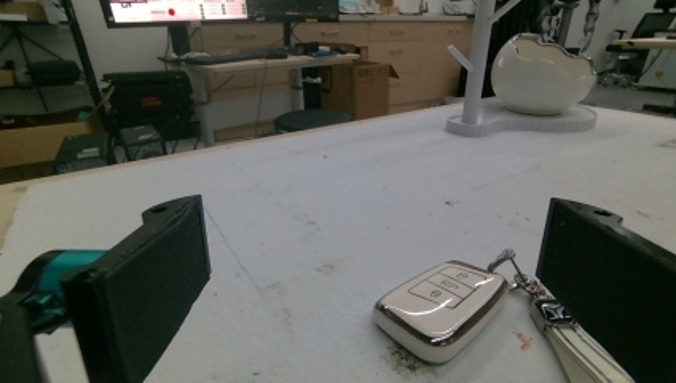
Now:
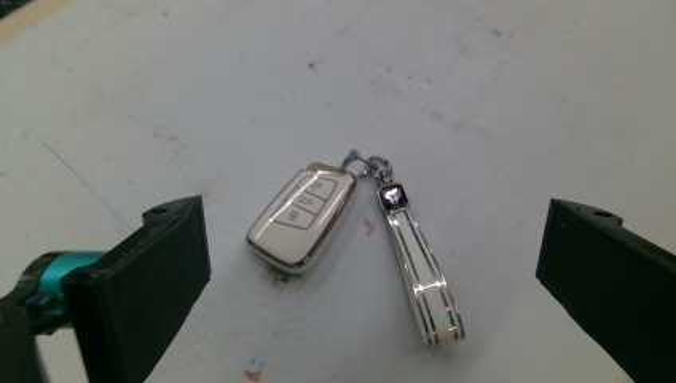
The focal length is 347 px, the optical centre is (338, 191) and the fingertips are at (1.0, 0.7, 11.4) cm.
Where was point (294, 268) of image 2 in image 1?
[430, 348]
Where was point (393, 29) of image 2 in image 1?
[527, 195]
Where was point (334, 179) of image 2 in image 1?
[482, 274]
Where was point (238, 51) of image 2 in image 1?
[381, 184]
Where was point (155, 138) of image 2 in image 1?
[294, 219]
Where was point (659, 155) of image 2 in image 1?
out of view
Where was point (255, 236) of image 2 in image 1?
[388, 302]
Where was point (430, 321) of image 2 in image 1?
out of view
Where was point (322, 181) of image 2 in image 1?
[468, 273]
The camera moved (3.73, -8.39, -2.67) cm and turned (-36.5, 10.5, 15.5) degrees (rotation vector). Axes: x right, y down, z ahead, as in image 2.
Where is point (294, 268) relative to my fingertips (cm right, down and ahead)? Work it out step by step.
Same point in image 1: (430, 348)
Lens distortion: small
Corrected for the turn = (430, 348) rotated by (36.5, -10.5, -15.5) degrees = (366, 98)
Shift in y = 98 - 268 = -170 px
Pixels from centre = 98 - 191 = -93 px
Depth = (focal length * move down - pixels from centre * move ahead) / shift = (347 * (-8.39) - (-93) * (-2.67)) / (-170) = (-2911.33 - 248.31) / (-170) = -3159.64 / (-170) = 18.6 cm
Right of the camera = (x - centre x) * depth / focal length = (294 - 338) * 18.6 / 347 = -2.4 cm
Down from the camera = (y - centre y) * depth / focal length = (268 - 191) * 18.6 / 347 = 4.1 cm
From the fingertips = (right, down, depth) - fingertips = (-2.4, 4.1, 18.6) - (1.0, 0.7, 11.4) = (-3.4, 3.4, 7.2) cm
Between the fingers? no
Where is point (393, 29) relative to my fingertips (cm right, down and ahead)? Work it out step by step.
Same point in image 1: (527, 195)
Lens distortion: small
Corrected for the turn = (527, 195) rotated by (36.5, -10.5, -15.5) degrees = (449, -104)
Shift in y = -104 - 29 = -133 px
Pixels from centre = -104 - 191 = -295 px
Depth = (focal length * move down - pixels from centre * move ahead) / shift = (347 * (-8.39) - (-295) * (-2.67)) / (-133) = (-2911.33 - 787.65) / (-133) = -3698.98 / (-133) = 27.8 cm
Right of the camera = (x - centre x) * depth / focal length = (393 - 338) * 27.8 / 347 = 4.4 cm
Down from the camera = (y - centre y) * depth / focal length = (29 - 191) * 27.8 / 347 = -13.0 cm
From the fingertips = (right, down, depth) - fingertips = (4.4, -13.0, 27.8) - (1.0, 0.7, 11.4) = (3.4, -13.7, 16.4) cm
Between the fingers? no
